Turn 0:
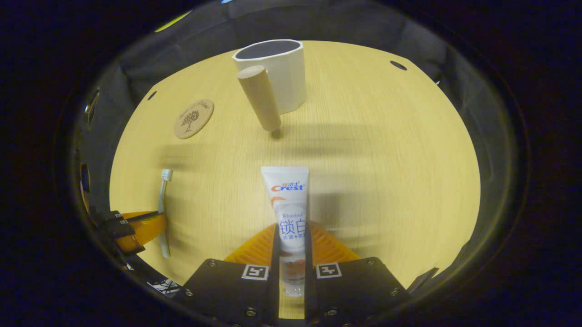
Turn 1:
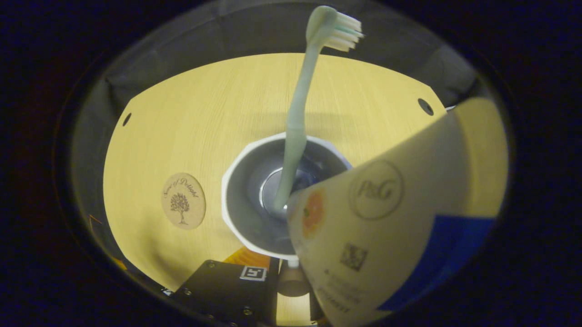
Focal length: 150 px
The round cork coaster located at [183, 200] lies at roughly 16 cm from the camera.
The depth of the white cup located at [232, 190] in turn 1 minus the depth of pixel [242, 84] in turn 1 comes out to -13 cm.
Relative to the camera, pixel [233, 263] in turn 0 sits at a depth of 7 cm.
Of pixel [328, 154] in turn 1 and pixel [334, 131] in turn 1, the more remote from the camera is pixel [334, 131] in turn 1.
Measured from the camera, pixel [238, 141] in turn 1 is 18 cm away.
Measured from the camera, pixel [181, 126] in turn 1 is 19 cm away.
